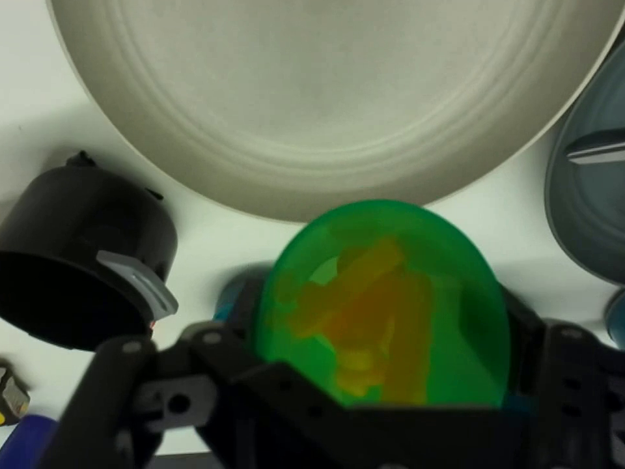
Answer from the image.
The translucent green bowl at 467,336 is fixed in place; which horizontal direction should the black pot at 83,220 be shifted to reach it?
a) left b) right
b) right
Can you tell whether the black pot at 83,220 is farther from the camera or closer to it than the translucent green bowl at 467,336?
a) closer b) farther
b) farther
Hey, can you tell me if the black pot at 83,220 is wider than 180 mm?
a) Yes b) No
b) No
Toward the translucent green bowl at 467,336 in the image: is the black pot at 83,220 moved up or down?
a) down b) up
a) down
